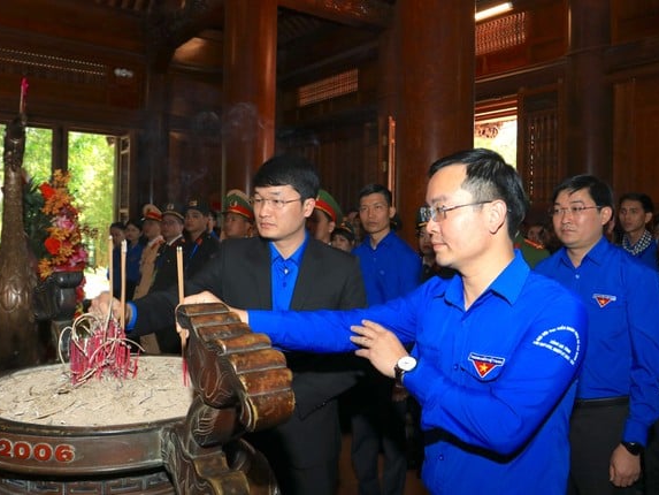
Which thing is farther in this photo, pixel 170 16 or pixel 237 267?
pixel 170 16

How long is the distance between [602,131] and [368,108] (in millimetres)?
3497

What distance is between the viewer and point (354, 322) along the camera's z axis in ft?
5.30

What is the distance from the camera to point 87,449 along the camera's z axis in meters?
1.29

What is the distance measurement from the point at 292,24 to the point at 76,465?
9.33 m

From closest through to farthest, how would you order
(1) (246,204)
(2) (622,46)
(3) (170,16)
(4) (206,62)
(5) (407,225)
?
1. (5) (407,225)
2. (1) (246,204)
3. (2) (622,46)
4. (3) (170,16)
5. (4) (206,62)

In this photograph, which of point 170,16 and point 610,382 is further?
point 170,16

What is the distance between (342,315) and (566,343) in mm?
627

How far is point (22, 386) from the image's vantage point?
172 centimetres

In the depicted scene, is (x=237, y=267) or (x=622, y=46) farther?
(x=622, y=46)

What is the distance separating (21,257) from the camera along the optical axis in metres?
2.74

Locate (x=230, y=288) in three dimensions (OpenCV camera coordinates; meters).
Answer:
(-0.32, 0.13, 1.96)

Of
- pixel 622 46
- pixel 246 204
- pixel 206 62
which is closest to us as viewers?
pixel 246 204

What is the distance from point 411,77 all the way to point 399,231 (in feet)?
3.37

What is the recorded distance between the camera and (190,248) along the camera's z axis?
4.53 metres

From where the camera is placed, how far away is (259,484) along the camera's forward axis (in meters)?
1.42

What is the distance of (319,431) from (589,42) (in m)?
5.74

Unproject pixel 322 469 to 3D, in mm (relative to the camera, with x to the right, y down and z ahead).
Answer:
(-21, 691, 1877)

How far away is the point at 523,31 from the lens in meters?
7.38

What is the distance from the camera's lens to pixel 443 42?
2.80m

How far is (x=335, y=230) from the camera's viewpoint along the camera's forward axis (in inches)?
174

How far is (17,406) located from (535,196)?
6837mm

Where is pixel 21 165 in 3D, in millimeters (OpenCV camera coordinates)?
(-1501, -401, 2944)
